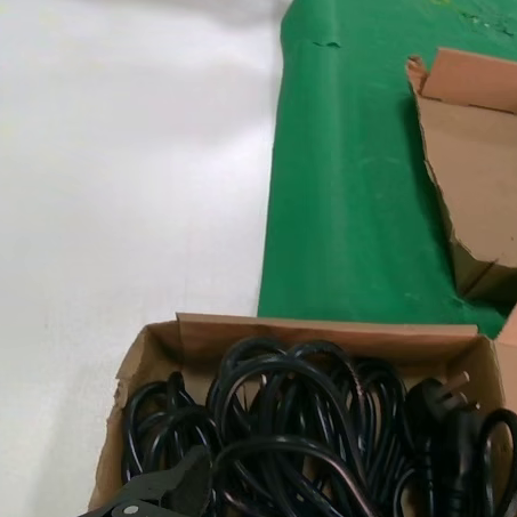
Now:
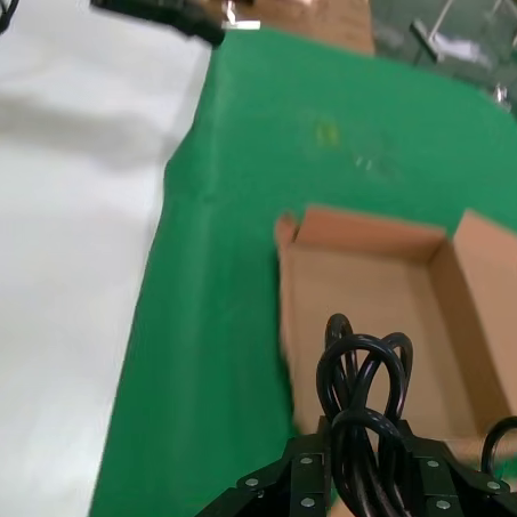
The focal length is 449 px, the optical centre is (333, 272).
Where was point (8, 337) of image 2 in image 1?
[159, 169]
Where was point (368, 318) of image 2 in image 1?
[504, 169]
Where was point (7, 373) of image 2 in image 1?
[163, 199]
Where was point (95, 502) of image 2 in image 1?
[260, 312]
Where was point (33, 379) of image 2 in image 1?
[187, 206]
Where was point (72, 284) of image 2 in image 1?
[209, 126]
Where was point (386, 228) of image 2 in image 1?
out of view
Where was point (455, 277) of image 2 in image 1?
out of view
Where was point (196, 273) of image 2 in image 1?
[331, 112]
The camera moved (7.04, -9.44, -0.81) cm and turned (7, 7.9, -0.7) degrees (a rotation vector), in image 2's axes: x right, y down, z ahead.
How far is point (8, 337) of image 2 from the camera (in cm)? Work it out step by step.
In image 1: (159, 169)
Lens distortion: small
With the camera's turn undone = (159, 169) rotated by (-7, -7.9, 0.7) degrees = (89, 218)
Shift in y = 218 - 337 = -119 px
Pixels from centre = 218 - 272 = -54 px
Depth = (focal length · move down - pixels from centre · move ahead) / shift = (449 · (-9.44) - (-54) · (-0.81)) / (-119) = (-4238.56 - 43.74) / (-119) = -4282.3 / (-119) = 36.0 cm
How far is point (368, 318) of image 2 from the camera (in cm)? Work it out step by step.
In image 1: (504, 169)
Lens distortion: small
With the camera's turn undone = (504, 169) rotated by (-7, -7.9, 0.7) degrees = (434, 230)
Shift in y = 230 - 318 = -88 px
Pixels from centre = 230 - 272 = -42 px
Depth = (focal length · move down - pixels from centre · move ahead) / shift = (449 · (-9.44) - (-42) · (-0.81)) / (-88) = (-4238.56 - 34.02) / (-88) = -4272.58 / (-88) = 48.6 cm
